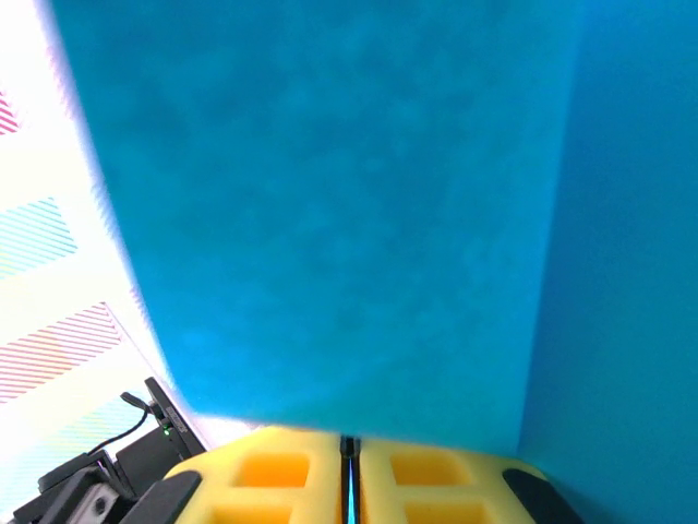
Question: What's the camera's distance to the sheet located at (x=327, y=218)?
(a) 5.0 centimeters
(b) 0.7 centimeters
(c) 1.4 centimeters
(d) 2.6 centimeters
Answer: a

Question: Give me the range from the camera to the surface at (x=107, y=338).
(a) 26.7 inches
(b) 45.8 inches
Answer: a

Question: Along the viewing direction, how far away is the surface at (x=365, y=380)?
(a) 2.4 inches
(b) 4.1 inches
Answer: a

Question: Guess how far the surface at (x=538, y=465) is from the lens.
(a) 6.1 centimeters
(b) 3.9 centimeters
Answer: a

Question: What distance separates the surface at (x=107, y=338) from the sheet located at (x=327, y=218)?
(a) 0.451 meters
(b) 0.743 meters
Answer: b

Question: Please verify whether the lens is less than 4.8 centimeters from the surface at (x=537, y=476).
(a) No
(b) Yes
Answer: a

